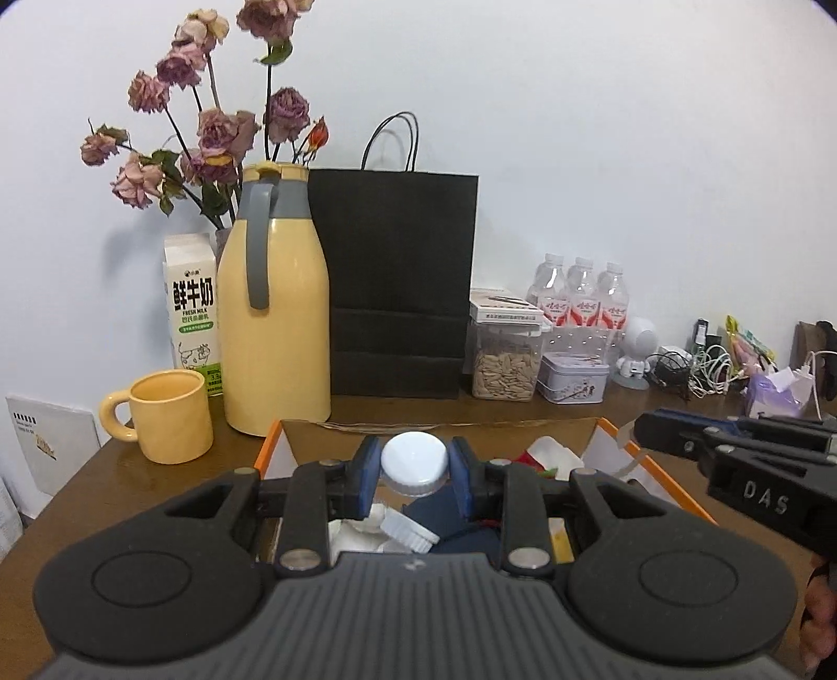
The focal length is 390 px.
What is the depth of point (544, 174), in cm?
61.7
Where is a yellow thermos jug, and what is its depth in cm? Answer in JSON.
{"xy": [271, 270], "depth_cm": 38.5}
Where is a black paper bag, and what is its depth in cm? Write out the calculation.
Pixel: (396, 235)
Endpoints: (384, 395), (393, 172)
Size in the image = sqrt((393 - 384)**2 + (395 - 172)**2) = 223 px
True size ~ 32.7 cm
Depth = focal length * true size / size in the image = 390 * 32.7 / 223 = 57.2 cm
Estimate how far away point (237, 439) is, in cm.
42.5
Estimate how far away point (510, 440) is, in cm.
37.5
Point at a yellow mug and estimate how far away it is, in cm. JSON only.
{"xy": [170, 402], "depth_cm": 34.0}
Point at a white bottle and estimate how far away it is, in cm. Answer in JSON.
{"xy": [614, 296], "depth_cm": 65.4}
